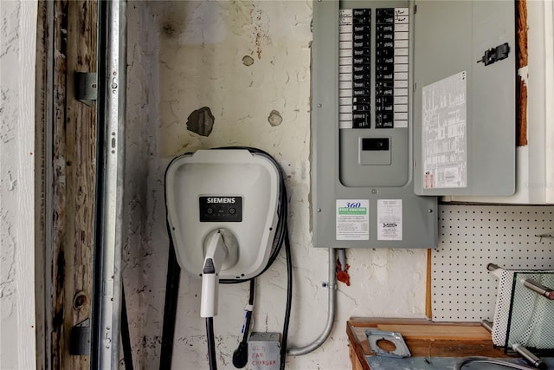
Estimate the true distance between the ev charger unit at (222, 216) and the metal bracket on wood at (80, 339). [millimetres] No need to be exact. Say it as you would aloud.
four hundred ninety-three millimetres
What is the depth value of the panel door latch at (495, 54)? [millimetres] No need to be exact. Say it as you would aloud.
eight hundred seventeen millimetres
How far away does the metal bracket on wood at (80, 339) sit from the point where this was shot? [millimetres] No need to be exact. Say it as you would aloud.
nine hundred twenty-seven millimetres
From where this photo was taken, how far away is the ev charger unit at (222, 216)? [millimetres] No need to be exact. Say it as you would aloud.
one thousand one hundred twenty-one millimetres
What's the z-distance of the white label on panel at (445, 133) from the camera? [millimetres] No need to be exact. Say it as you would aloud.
nine hundred fifty-one millimetres
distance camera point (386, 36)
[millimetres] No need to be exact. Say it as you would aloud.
one thousand one hundred nine millimetres
